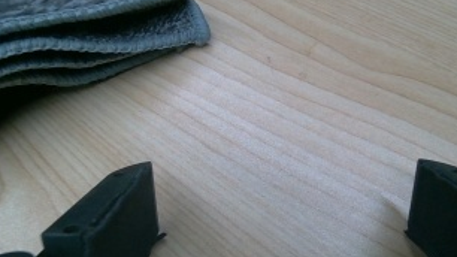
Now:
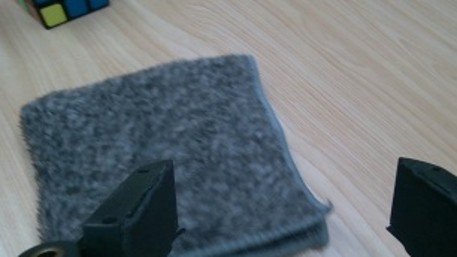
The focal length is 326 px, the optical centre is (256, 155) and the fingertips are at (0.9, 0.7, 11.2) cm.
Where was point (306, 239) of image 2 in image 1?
[177, 33]
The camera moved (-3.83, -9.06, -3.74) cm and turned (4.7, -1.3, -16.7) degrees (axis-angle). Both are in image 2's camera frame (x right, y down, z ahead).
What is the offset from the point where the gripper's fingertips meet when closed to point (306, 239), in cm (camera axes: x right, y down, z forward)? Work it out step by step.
Same point in image 1: (177, 33)
Lens distortion: small
With the camera's turn undone = (177, 33) rotated by (-4.7, 1.3, 16.7) degrees = (220, 47)
Parallax in y = 47 - 239 = -192 px
Pixels from centre = 47 - 155 = -108 px
Depth = (focal length × move down - pixels from centre × move ahead) / parallax = (326 × (-9.06) - (-108) × (-3.74)) / (-192) = (-2953.56 - 403.92) / (-192) = -3357.48 / (-192) = 17.5 cm
Right of the camera = (x - centre x) × depth / focal length = (306 - 256) × 17.5 / 326 = 2.7 cm
Down from the camera = (y - centre y) × depth / focal length = (239 - 155) × 17.5 / 326 = 4.5 cm
From the fingertips = (right, down, depth) - fingertips = (2.7, 4.5, 17.5) - (0.9, 0.7, 11.2) = (1.8, 3.8, 6.3) cm
Between the fingers? no
